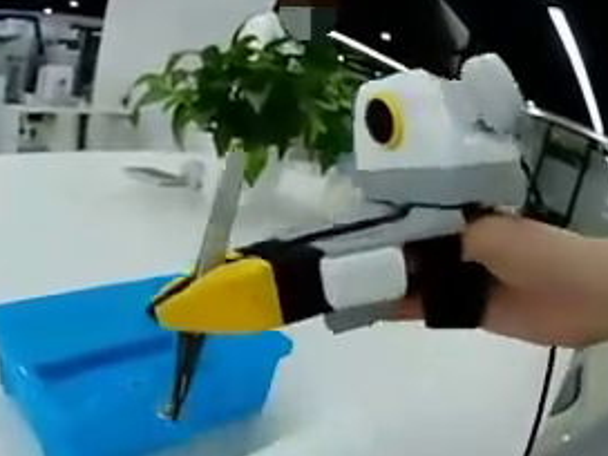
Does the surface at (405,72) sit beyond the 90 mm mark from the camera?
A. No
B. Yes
B
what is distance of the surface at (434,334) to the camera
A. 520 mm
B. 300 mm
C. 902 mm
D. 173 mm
A
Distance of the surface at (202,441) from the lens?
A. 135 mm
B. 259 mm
B
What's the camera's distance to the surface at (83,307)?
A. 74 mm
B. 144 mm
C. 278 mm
C
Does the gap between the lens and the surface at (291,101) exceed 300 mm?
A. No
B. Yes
B
